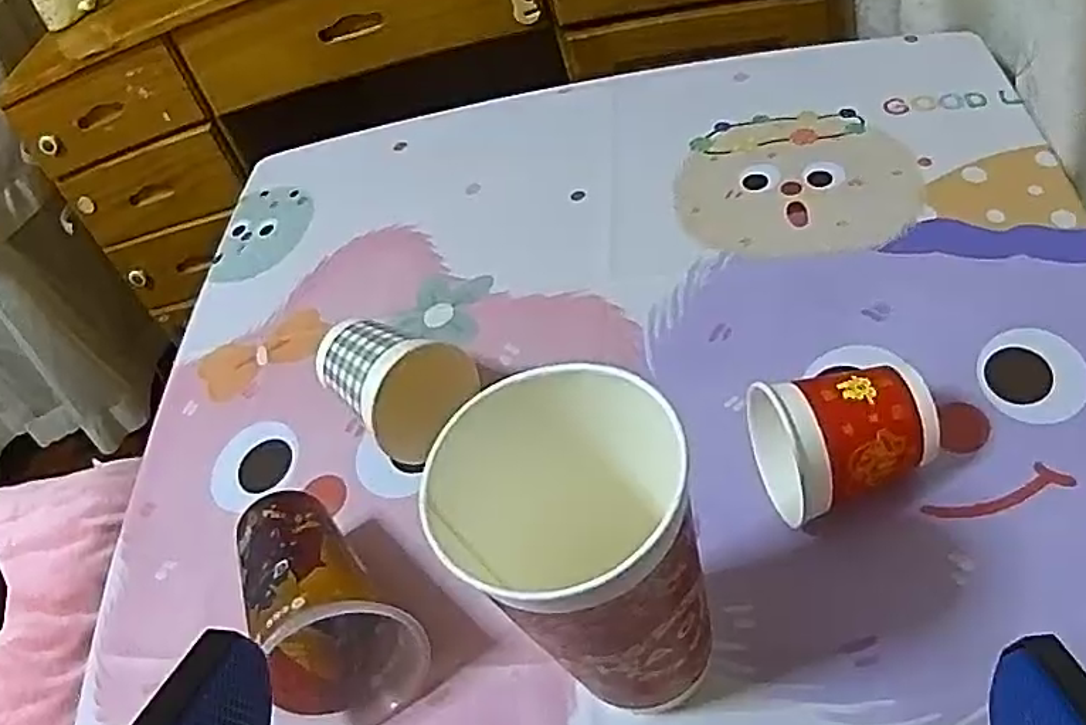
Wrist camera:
From this camera angle, which side of the grey checked cup at <390, 371> should you avoid searching to find the small red cup at <842, 437>: right or left?
Left.
Looking from the camera, should the label 'the small red cup at <842, 437> is on the left of the grey checked cup at <390, 371>' be rejected?
Yes.
